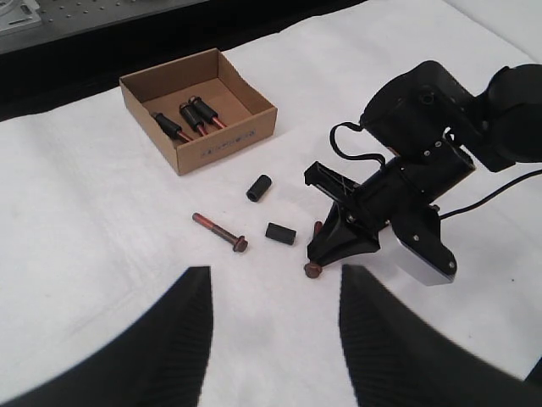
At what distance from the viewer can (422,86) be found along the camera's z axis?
1.042 feet

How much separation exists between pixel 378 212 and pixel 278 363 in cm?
17.8

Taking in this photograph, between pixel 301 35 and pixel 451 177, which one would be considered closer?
pixel 451 177

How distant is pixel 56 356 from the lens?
39.2 cm

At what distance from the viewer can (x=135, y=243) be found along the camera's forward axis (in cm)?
47.0

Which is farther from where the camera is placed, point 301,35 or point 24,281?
point 301,35

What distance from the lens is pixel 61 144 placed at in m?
0.541

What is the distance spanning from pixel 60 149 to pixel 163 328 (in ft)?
1.705

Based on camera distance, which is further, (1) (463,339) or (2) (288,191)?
(2) (288,191)

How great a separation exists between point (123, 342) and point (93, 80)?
0.629m

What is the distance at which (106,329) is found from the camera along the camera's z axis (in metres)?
0.412

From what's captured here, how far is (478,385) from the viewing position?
63 millimetres

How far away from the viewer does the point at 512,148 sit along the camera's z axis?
319 millimetres

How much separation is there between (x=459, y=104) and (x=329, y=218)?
0.169 meters

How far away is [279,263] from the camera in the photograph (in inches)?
18.85

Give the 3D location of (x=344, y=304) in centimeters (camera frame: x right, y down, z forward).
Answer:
(1.9, 3.2, 11.2)

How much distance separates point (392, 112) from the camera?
0.326 meters

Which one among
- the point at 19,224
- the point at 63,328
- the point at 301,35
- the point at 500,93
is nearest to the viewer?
the point at 500,93

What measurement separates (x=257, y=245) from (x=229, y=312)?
85 mm

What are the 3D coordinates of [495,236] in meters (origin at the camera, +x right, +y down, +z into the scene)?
(0.286, 0.066, 0.538)

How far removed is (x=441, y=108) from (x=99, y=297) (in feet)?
1.203

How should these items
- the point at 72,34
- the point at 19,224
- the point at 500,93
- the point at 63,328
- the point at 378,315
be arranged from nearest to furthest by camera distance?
the point at 378,315 → the point at 500,93 → the point at 63,328 → the point at 19,224 → the point at 72,34

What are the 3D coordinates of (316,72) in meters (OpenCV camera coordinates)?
(0.075, -0.189, 0.703)
